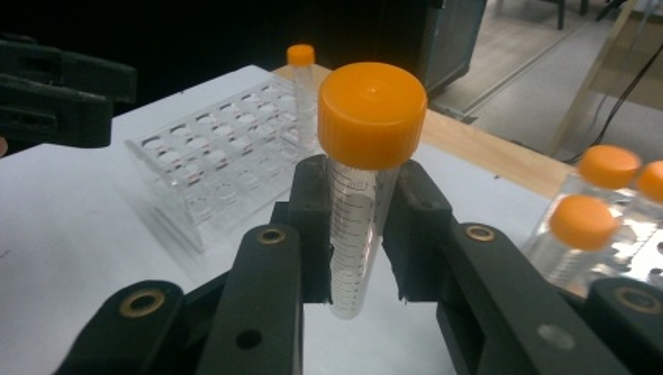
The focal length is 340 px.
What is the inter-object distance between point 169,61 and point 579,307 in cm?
109.3

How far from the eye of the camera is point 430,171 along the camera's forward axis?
346 millimetres

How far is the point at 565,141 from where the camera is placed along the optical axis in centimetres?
146.1

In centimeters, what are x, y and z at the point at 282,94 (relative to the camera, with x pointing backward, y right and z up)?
(-32.6, -4.7, 8.9)

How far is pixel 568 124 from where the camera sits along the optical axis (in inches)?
52.80

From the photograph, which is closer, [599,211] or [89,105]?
[599,211]

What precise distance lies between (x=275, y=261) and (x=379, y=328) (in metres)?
0.189

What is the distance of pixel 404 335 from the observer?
22.5 cm

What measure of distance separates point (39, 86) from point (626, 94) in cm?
145.1

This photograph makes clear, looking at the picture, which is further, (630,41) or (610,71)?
(610,71)

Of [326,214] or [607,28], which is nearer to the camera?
[326,214]

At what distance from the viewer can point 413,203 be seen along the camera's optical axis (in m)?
0.075

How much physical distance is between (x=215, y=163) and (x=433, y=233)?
20.6cm

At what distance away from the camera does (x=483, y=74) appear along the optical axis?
2064mm

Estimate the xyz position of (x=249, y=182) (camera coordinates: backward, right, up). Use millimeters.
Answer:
(-289, -69, 5)

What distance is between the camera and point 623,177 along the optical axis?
149mm

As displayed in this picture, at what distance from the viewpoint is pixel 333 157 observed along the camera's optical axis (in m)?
0.061

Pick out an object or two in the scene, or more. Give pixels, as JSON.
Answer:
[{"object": "orange-capped clear tube", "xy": [368, 157]}]
